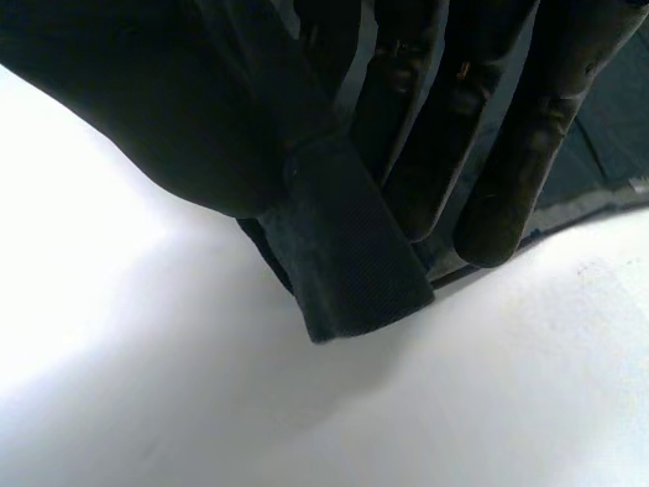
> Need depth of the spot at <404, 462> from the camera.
17.1 centimetres.
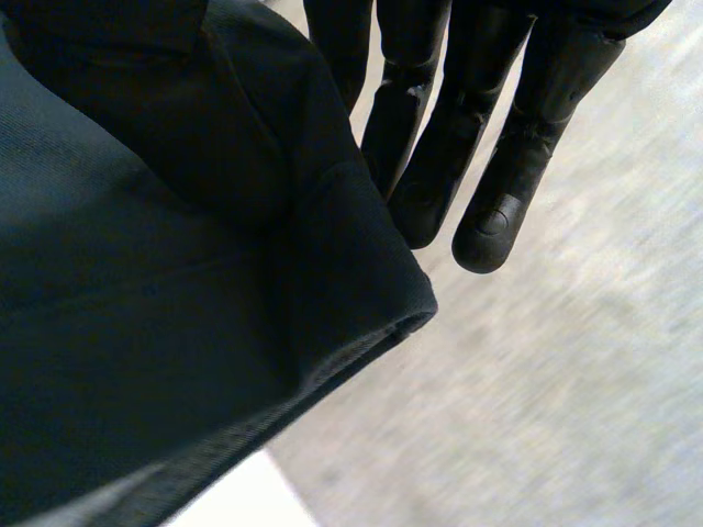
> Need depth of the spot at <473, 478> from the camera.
62.4 centimetres.
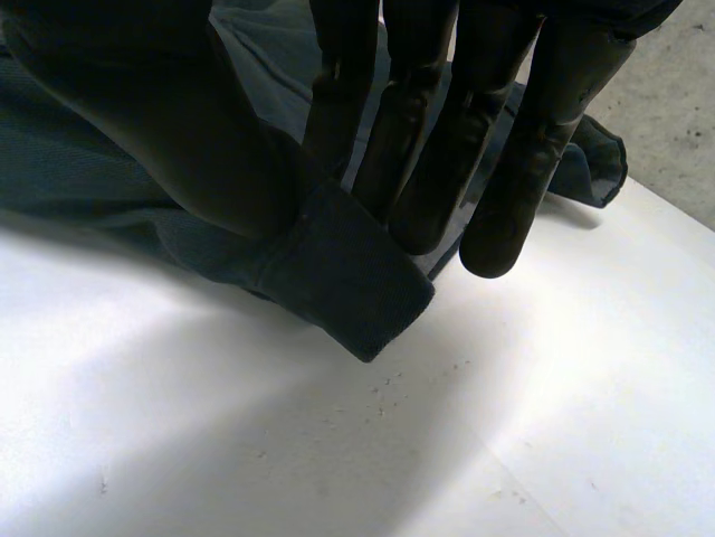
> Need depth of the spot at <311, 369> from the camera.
14.3 centimetres.
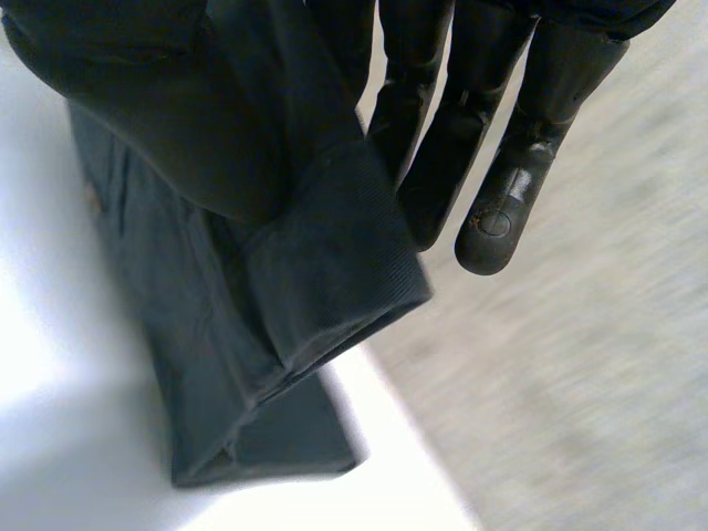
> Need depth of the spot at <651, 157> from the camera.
49.4 centimetres.
